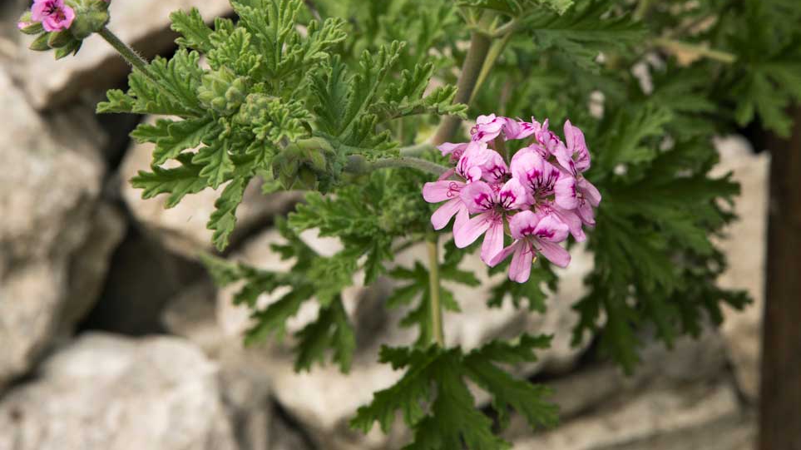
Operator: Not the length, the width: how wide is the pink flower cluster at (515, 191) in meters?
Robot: 0.050
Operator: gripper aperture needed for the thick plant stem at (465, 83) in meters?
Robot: 0.006
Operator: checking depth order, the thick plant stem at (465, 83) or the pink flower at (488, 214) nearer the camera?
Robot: pink flower
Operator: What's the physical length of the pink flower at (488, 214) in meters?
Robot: 0.025
